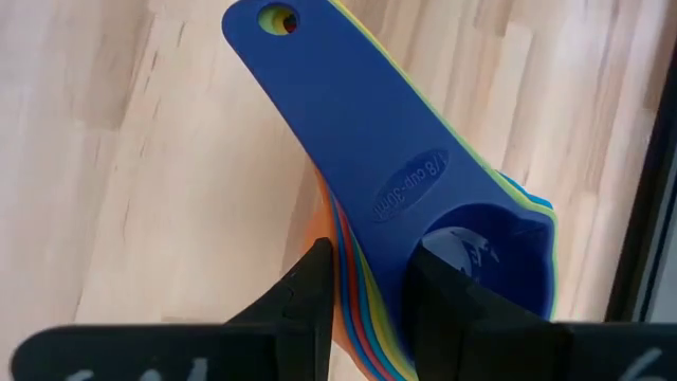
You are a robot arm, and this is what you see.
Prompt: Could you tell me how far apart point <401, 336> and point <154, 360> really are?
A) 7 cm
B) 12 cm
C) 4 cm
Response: A

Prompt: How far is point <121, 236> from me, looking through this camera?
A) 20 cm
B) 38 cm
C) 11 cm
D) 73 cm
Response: A

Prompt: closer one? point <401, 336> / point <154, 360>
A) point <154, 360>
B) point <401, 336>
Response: A

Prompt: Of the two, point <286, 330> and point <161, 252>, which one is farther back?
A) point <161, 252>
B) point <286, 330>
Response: A

